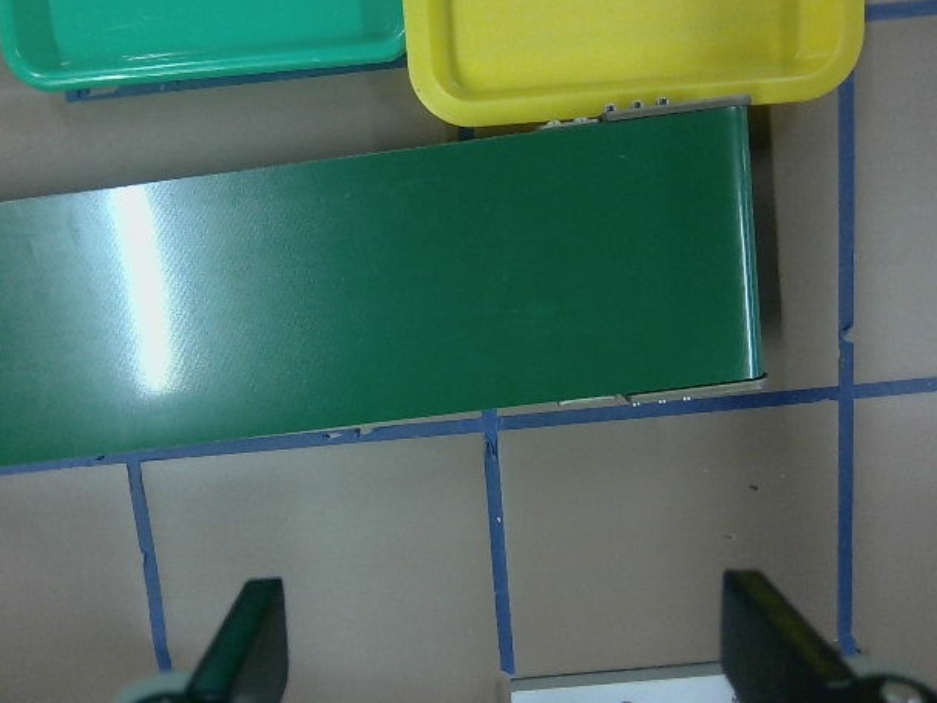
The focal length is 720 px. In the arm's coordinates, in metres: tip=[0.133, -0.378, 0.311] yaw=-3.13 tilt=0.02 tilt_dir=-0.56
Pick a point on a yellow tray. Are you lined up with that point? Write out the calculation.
Yellow tray: at (516, 42)
Going straight down, the gripper lands at: (475, 389)
Offset right in the image ≈ 0.031 m
Offset up in the image ≈ 0.207 m
Image right, in the arm's axes = (cos(yaw), sin(yaw)) = (cos(-3.13), sin(-3.13)) = (-1.000, -0.012)
Image up, in the arm's axes = (-sin(yaw), cos(yaw)) = (0.012, -1.000)
Move = offset right · image right + offset up · image up = 0.031 · (-1.000, -0.012) + 0.207 · (0.012, -1.000) = (-0.029, -0.207) m
Goal = tip + move = (0.133, -0.378) + (-0.029, -0.207) = (0.104, -0.585) m
Length of the move = √((-0.029)² + (-0.207)²) = 0.209 m
Lined up (within 0.02 m)? 0.209 ≥ 0.02, so no
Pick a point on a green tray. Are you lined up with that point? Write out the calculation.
Green tray: at (81, 23)
Going straight down, the gripper lands at: (475, 389)
Offset right in the image ≈ -0.238 m
Offset up in the image ≈ 0.226 m
Image right, in the arm's axes = (cos(yaw), sin(yaw)) = (cos(-3.13), sin(-3.13)) = (-1.000, -0.012)
Image up, in the arm's axes = (-sin(yaw), cos(yaw)) = (0.012, -1.000)
Move = offset right · image right + offset up · image up = -0.238 · (-1.000, -0.012) + 0.226 · (0.012, -1.000) = (0.241, -0.223) m
Goal = tip + move = (0.133, -0.378) + (0.241, -0.223) = (0.374, -0.601) m
Length of the move = √(0.241² + (-0.223)²) = 0.328 m
Lined up (within 0.02 m)? 0.328 ≥ 0.02, so no
